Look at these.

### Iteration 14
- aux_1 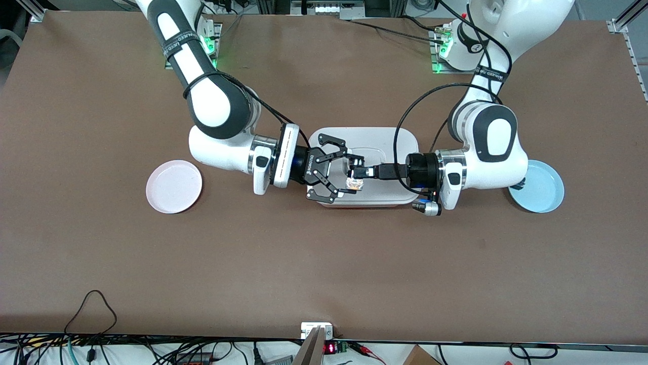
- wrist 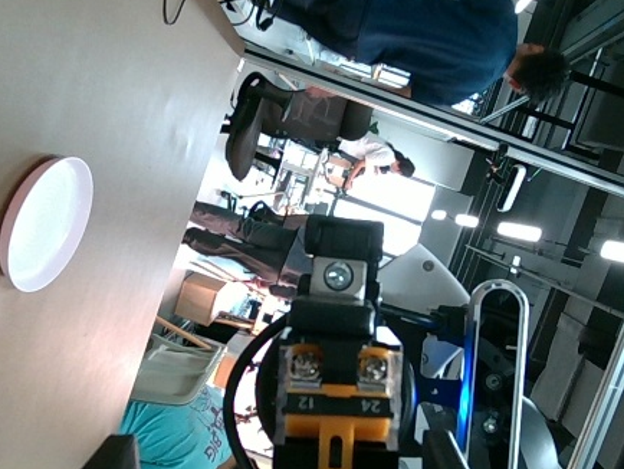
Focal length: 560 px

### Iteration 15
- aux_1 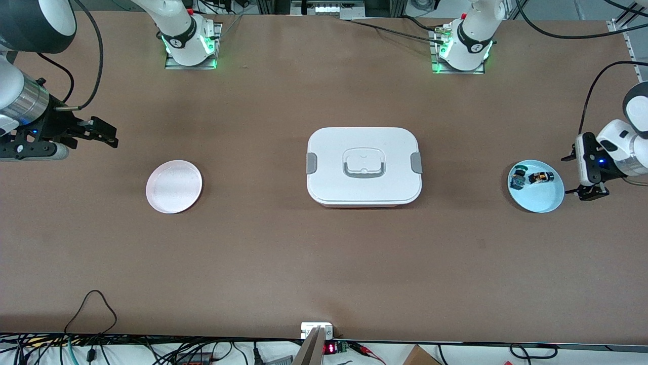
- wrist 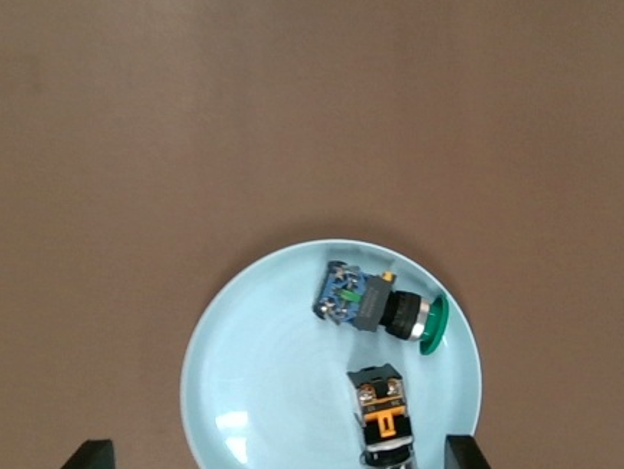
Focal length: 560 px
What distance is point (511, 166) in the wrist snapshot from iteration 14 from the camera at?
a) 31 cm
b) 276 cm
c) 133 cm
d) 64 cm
c)
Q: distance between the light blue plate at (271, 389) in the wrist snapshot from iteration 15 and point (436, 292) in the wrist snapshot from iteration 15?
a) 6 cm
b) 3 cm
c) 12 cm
c)
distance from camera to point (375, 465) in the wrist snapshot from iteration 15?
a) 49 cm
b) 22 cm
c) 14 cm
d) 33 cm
d)
